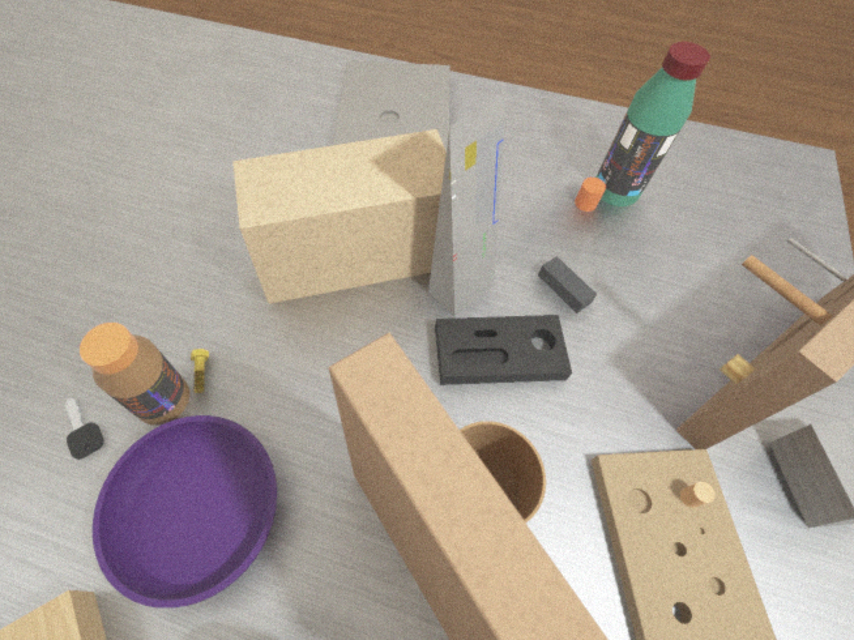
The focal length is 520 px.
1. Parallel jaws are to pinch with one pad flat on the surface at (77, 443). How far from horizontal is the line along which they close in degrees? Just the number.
89
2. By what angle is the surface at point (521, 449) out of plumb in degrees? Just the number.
0
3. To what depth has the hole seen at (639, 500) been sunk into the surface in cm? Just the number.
0.5
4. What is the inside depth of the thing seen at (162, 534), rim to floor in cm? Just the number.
2.1
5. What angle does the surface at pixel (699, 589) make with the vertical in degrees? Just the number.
90
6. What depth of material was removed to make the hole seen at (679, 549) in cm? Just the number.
0.8
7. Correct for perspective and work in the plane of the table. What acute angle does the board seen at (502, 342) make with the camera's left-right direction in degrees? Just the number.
4
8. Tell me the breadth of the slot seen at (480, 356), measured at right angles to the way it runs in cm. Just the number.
1.4
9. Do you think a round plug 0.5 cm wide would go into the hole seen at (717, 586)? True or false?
True.
